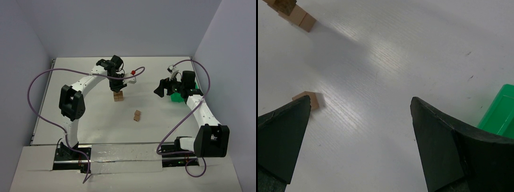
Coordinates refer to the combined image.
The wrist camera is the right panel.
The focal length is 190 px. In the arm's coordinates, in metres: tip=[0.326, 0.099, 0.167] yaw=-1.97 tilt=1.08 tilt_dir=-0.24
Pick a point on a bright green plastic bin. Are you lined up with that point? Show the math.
Bright green plastic bin: at (500, 111)
Going straight down, the gripper lands at: (393, 105)
Error right in the image ≈ 0.134 m
Error up in the image ≈ -0.010 m
Image right, in the arm's axes = (cos(yaw), sin(yaw)) = (cos(-1.97), sin(-1.97)) = (-0.389, -0.921)
Image up, in the arm's axes = (-sin(yaw), cos(yaw)) = (0.921, -0.389)
Move = error right × image right + error up × image up = 0.134 × (-0.389, -0.921) + (-0.010) × (0.921, -0.389) = (-0.061, -0.120) m
New position = tip + move = (0.326, 0.099) + (-0.061, -0.120) = (0.265, -0.021) m
Length of the move = √((-0.061)² + (-0.120)²) = 0.135 m
Lined up (within 0.02 m)? 0.135 ≥ 0.02, so no
